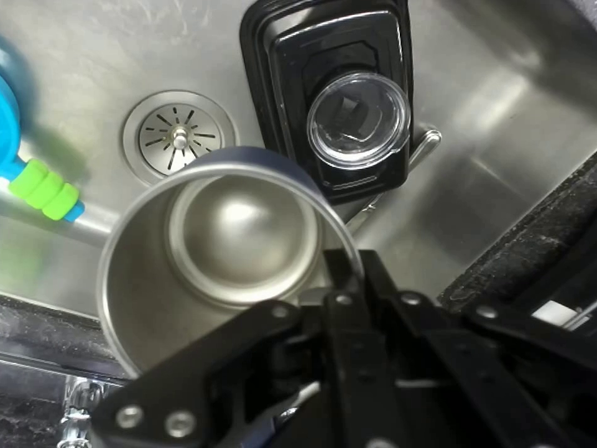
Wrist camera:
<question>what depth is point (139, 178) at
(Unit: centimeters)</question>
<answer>46.4 centimeters</answer>
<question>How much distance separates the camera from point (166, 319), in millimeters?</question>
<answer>195 millimeters</answer>
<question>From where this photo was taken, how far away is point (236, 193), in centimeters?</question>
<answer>22.5 centimeters</answer>
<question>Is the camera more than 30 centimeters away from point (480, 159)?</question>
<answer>Yes</answer>
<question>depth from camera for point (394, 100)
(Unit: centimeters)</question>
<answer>38.4 centimeters</answer>
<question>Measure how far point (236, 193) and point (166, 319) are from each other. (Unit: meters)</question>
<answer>0.070 meters</answer>
